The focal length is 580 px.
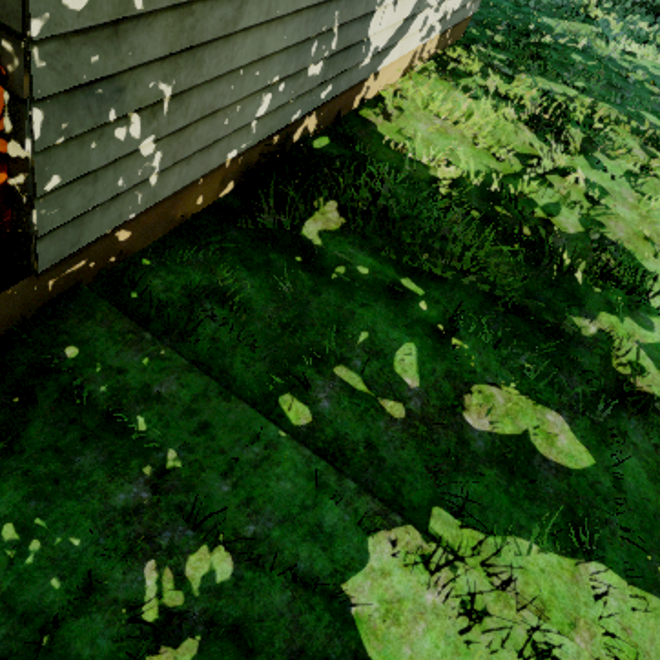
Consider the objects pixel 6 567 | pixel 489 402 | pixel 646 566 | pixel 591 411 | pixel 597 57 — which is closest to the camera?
pixel 6 567

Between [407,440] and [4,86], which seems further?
[407,440]

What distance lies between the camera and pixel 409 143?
6.01 metres

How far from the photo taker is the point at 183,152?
3.49m

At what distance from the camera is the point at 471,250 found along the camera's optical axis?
189 inches

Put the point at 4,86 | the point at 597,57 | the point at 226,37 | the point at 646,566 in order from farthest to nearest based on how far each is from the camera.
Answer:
the point at 597,57 > the point at 646,566 > the point at 226,37 > the point at 4,86

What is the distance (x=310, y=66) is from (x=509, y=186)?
7.73ft

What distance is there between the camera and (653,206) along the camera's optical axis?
6460 millimetres

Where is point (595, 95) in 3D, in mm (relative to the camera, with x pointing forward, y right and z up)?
(8632, 3646, 3321)

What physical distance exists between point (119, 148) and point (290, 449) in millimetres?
1831

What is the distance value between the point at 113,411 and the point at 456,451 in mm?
1956

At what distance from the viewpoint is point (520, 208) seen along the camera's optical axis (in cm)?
577

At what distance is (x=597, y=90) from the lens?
8.63m

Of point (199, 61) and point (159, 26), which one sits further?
point (199, 61)

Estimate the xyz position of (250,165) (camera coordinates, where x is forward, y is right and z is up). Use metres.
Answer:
(4.60, -0.66, 1.34)

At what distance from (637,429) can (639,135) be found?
5.14 meters

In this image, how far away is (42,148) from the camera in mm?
2381

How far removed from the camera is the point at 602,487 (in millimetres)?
3774

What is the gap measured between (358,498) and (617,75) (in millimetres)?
9197

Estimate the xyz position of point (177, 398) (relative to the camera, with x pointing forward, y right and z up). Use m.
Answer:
(3.10, -0.84, -0.37)

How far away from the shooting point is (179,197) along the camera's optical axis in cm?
384

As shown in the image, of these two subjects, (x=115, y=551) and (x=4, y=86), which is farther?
(x=115, y=551)

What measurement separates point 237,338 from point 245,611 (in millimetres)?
1531
